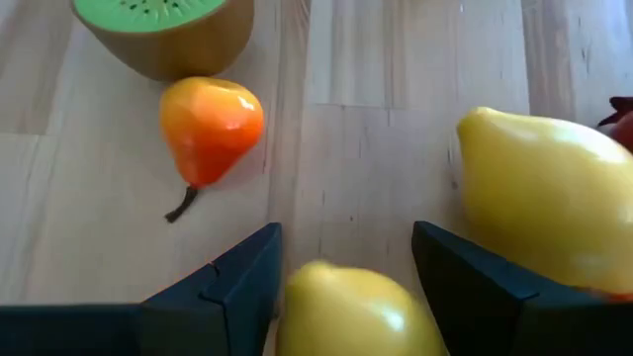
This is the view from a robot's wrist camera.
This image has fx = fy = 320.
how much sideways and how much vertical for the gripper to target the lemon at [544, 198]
right by 4.4 centimetres / up by 2.3 centimetres
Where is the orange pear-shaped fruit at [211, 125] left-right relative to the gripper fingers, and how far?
left by 4.3 centimetres
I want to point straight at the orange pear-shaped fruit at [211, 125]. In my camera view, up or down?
up
